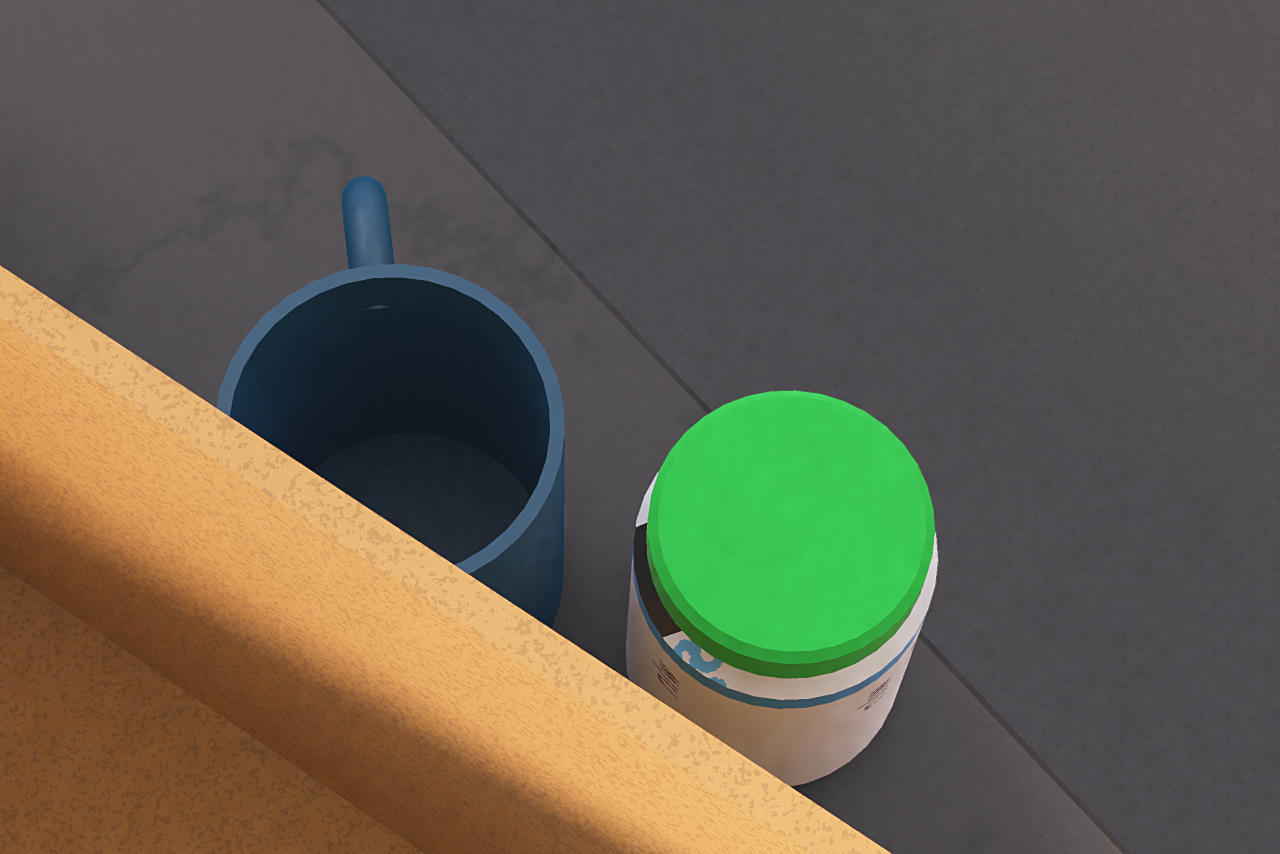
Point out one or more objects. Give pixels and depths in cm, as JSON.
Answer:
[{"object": "jar", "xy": [782, 579], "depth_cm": 66.4}]

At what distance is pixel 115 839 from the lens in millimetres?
744

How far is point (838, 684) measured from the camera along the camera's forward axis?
26.63 inches

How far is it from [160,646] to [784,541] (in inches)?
5.89

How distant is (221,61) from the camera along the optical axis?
81.4cm

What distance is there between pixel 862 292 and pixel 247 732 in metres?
0.982

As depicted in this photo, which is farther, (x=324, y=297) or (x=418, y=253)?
(x=418, y=253)

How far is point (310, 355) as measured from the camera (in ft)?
2.338

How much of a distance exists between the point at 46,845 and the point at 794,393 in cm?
20.4

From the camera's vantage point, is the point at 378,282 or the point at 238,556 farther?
the point at 378,282

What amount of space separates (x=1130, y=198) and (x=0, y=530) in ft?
3.554

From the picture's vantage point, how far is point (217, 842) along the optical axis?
2.443 ft

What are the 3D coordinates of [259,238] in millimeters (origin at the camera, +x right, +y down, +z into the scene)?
(-92, -46, 798)

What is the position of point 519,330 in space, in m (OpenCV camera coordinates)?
(-0.025, -0.020, 0.684)

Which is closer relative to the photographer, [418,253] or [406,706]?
[406,706]

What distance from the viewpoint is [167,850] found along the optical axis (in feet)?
2.440

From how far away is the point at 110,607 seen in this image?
0.724 meters

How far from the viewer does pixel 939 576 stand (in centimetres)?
165.1
